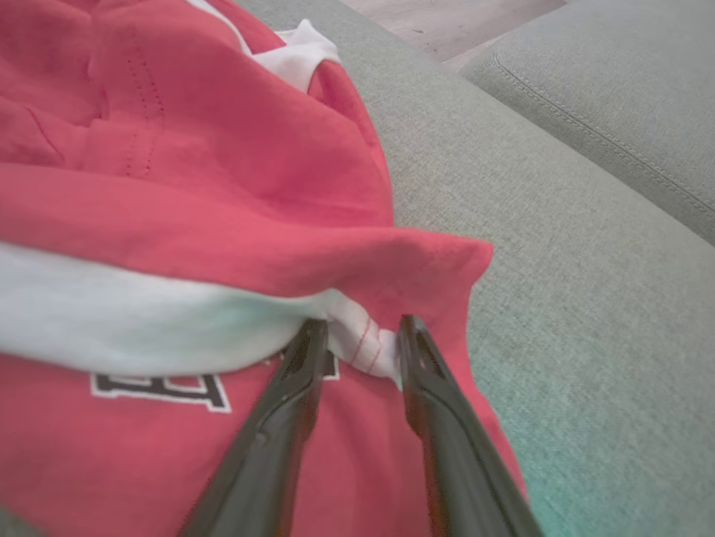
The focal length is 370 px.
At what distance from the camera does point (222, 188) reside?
0.113 metres

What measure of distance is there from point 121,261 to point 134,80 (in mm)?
71

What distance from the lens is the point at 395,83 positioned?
0.215 m

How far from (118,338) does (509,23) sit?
5.618 ft

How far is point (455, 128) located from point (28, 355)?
0.199 meters

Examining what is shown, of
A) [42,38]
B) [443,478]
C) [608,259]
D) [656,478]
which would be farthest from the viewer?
[608,259]

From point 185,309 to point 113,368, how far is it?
19 millimetres

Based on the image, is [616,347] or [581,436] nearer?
[581,436]

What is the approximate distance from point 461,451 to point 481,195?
12.6cm

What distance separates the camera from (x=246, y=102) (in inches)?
4.42

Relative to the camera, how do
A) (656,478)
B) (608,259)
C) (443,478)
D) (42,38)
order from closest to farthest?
(443,478)
(656,478)
(42,38)
(608,259)

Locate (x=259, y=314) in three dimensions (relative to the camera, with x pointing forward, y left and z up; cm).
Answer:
(8.9, 2.4, -1.1)

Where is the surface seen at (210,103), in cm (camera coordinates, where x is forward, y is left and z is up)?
(11.3, 4.4, 4.9)

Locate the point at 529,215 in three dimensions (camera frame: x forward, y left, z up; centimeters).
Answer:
(16.9, -7.8, 2.4)

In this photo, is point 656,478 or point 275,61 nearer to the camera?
point 656,478

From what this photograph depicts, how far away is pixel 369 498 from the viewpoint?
3.14 inches

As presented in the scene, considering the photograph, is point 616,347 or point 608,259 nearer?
point 616,347

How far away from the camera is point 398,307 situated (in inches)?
4.22

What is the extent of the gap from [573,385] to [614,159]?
0.314 meters

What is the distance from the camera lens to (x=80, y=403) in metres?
0.070

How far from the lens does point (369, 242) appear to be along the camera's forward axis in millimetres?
96

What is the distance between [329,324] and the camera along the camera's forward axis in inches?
4.00

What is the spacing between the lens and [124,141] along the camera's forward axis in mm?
105
